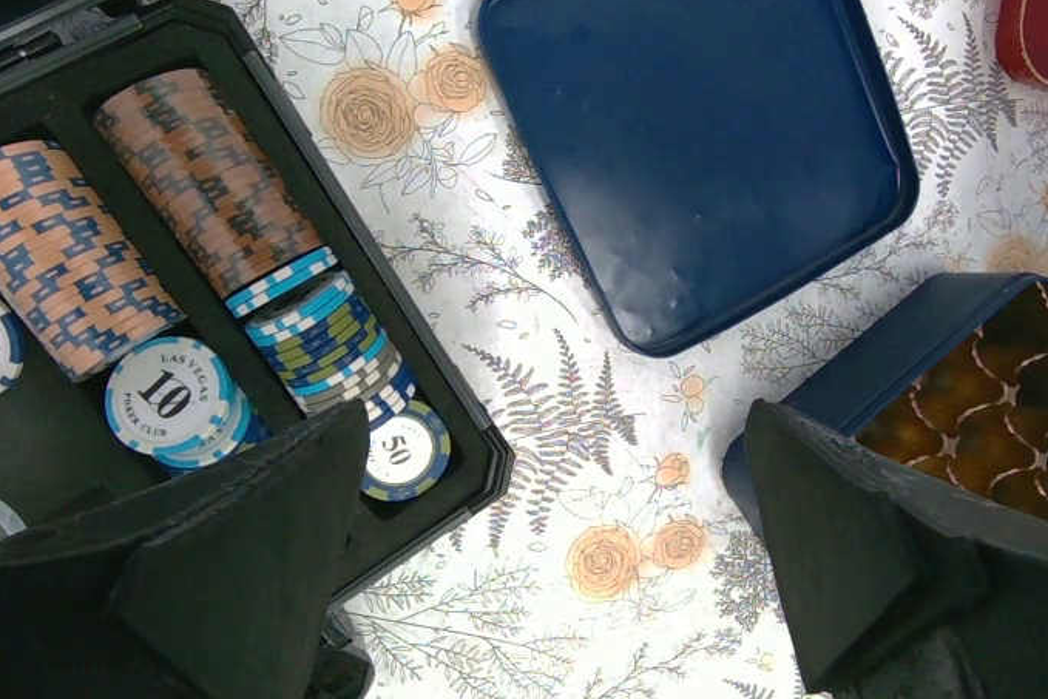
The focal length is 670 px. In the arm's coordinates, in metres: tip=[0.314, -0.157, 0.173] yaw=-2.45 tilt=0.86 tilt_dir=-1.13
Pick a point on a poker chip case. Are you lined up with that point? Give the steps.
Poker chip case: at (10, 85)
Going straight down, the gripper lands at: (464, 358)
Error right in the image ≈ -0.149 m
Error up in the image ≈ 0.094 m
Image right, in the arm's axes = (cos(yaw), sin(yaw)) = (cos(-2.45), sin(-2.45)) = (-0.770, -0.638)
Image up, in the arm's axes = (-sin(yaw), cos(yaw)) = (0.638, -0.770)
Move = error right × image right + error up × image up = -0.149 × (-0.770, -0.638) + 0.094 × (0.638, -0.770) = (0.175, 0.023) m
New position = tip + move = (0.314, -0.157) + (0.175, 0.023) = (0.489, -0.134) m
Length of the move = √(0.175² + 0.023²) = 0.177 m
Lined up (within 0.02 m)? 0.177 ≥ 0.02, so no
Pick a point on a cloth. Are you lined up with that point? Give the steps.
Cloth: at (596, 594)
Going straight down, the gripper lands at: (464, 358)
Error right in the image ≈ 0.066 m
Error up in the image ≈ -0.120 m
Image right, in the arm's axes = (cos(yaw), sin(yaw)) = (cos(-2.45), sin(-2.45)) = (-0.770, -0.638)
Image up, in the arm's axes = (-sin(yaw), cos(yaw)) = (0.638, -0.770)
Move = error right × image right + error up × image up = 0.066 × (-0.770, -0.638) + (-0.120) × (0.638, -0.770) = (-0.127, 0.050) m
New position = tip + move = (0.314, -0.157) + (-0.127, 0.050) = (0.187, -0.107) m
Length of the move = √((-0.127)² + 0.050²) = 0.136 m
Lined up (within 0.02 m)? 0.136 ≥ 0.02, so no
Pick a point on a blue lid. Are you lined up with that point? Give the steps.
Blue lid: at (690, 70)
Going straight down, the gripper lands at: (464, 358)
Error right in the image ≈ 0.109 m
Error up in the image ≈ 0.140 m
Image right, in the arm's axes = (cos(yaw), sin(yaw)) = (cos(-2.45), sin(-2.45)) = (-0.770, -0.638)
Image up, in the arm's axes = (-sin(yaw), cos(yaw)) = (0.638, -0.770)
Move = error right × image right + error up × image up = 0.109 × (-0.770, -0.638) + 0.140 × (0.638, -0.770) = (0.005, -0.177) m
New position = tip + move = (0.314, -0.157) + (0.005, -0.177) = (0.319, -0.334) m
Length of the move = √(0.005² + (-0.177)²) = 0.177 m
Lined up (within 0.02 m)? 0.177 ≥ 0.02, so no
